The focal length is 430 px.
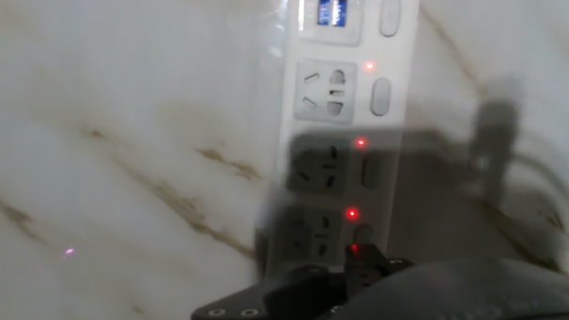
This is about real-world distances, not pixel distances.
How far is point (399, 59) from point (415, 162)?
2.89 inches

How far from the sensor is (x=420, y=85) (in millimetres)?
263

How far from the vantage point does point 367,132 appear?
0.24 m

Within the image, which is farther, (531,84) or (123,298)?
(123,298)

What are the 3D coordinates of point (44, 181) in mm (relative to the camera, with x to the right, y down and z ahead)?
(-157, 14, 284)

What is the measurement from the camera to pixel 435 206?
0.28m

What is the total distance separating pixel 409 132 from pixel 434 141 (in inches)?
0.66

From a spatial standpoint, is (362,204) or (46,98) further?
(46,98)

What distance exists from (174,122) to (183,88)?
2.2 cm

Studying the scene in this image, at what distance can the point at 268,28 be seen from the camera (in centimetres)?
26.0

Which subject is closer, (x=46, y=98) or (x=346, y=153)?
(x=346, y=153)

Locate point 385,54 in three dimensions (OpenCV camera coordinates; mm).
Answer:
(55, -57, 231)

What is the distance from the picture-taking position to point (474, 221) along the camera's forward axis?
28.0 centimetres

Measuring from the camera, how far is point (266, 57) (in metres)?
0.26

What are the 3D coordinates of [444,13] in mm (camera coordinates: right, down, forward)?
(95, -87, 254)

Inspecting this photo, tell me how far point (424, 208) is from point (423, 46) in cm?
10.3

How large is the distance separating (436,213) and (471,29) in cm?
11.6

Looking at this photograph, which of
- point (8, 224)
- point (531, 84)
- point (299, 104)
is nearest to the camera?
point (299, 104)

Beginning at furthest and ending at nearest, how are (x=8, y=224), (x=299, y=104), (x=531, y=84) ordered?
(x=8, y=224) > (x=531, y=84) > (x=299, y=104)

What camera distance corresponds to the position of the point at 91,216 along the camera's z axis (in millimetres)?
287

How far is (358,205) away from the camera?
0.25 metres

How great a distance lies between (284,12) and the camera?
10.15 inches

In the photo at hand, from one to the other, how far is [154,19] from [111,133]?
3.03 inches
